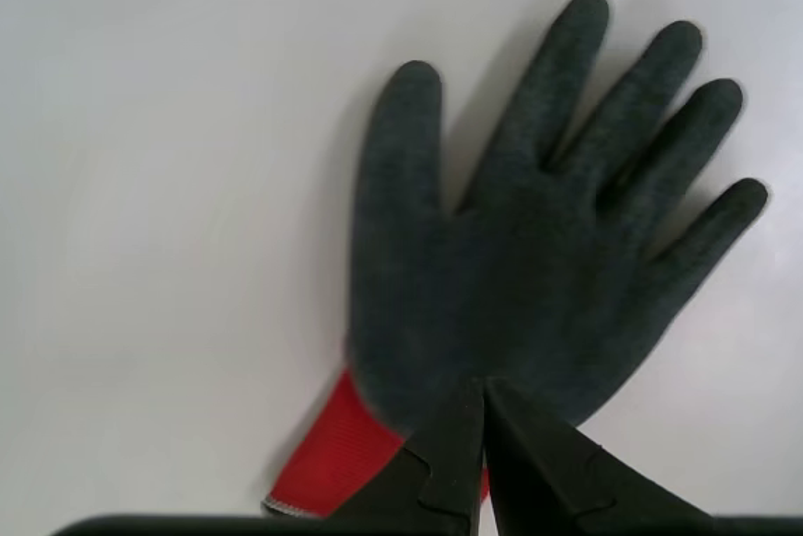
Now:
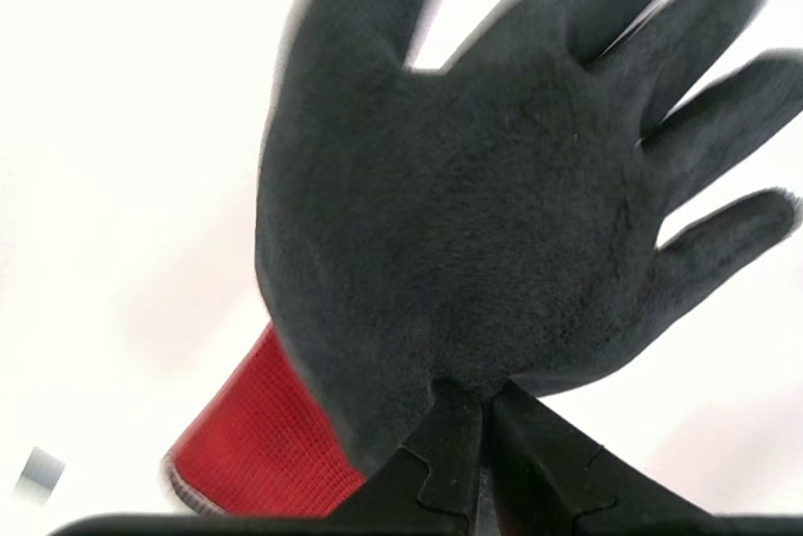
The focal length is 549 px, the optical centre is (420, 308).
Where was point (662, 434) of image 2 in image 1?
[759, 496]
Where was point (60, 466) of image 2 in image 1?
out of view
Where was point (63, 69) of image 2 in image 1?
out of view
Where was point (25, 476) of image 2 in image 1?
out of view
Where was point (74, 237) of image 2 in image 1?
out of view
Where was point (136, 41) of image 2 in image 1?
out of view
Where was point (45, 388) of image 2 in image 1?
out of view
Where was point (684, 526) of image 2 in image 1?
on the gripper
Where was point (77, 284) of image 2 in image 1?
out of view
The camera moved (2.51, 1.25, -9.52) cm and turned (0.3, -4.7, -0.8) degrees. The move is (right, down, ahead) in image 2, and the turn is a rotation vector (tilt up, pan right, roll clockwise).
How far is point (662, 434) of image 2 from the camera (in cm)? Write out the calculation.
Match in image 1: (759, 496)
Lens distortion: small
Corrected for the turn = (759, 496) rotated by (-0.3, 4.7, 0.8) degrees = (823, 515)
Disparity in x = 823 - 662 = 161 px
Pixels from centre = 823 - 420 = 403 px
Depth = (focal length · move right - pixels from centre · move ahead) / disparity = (549 · 2.51 - 403 · (-9.52)) / 161 = (1377.99 - (-3836.56)) / 161 = 5214.55 / 161 = 32.4 cm
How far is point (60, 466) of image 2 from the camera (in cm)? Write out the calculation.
Match in image 1: out of view, so can't triangulate
Estimated depth ≈ 34.1 cm
